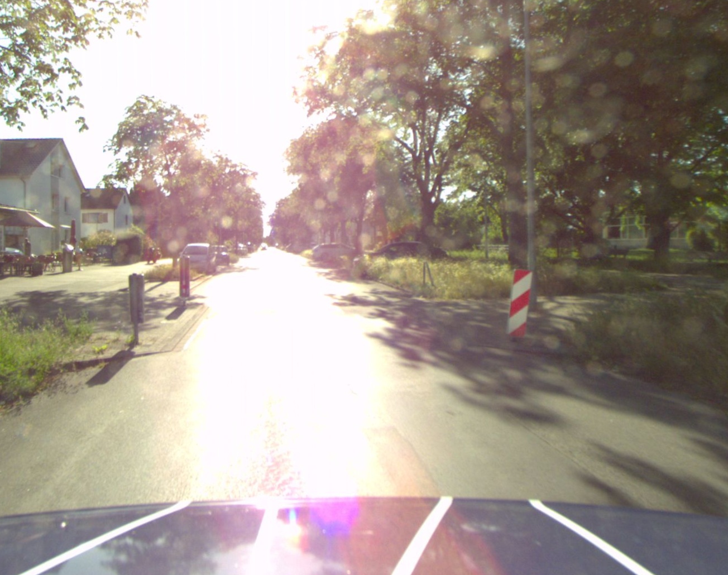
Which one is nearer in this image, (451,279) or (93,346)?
(93,346)

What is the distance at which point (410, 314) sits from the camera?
11778mm

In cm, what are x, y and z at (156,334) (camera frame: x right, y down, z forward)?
(-388, 87, 897)

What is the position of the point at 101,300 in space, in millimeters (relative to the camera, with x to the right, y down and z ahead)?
(-7512, 378, 13418)

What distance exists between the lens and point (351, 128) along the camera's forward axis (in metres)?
23.2

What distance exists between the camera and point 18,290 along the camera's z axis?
1515cm

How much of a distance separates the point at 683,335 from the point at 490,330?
9.67 feet

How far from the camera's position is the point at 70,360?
20.2ft

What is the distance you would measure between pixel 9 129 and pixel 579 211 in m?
25.8

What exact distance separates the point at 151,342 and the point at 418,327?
16.5ft

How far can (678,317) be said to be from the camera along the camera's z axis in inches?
327

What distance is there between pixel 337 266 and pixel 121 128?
15.9 m

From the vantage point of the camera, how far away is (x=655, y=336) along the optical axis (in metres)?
7.30

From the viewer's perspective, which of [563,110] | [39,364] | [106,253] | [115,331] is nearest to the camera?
[39,364]

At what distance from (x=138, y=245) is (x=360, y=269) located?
19.6m

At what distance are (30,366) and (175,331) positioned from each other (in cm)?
375

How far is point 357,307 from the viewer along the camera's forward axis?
1318 centimetres

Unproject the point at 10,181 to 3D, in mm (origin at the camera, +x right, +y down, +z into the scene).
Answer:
(-25096, -7402, 31699)

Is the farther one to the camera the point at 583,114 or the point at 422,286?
the point at 422,286

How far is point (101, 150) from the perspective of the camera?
1976 cm

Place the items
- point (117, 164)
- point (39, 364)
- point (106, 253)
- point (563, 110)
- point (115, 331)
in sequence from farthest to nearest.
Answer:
point (106, 253) > point (117, 164) > point (115, 331) > point (563, 110) > point (39, 364)

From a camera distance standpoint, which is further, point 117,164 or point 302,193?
point 302,193

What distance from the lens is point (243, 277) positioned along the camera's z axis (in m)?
23.8
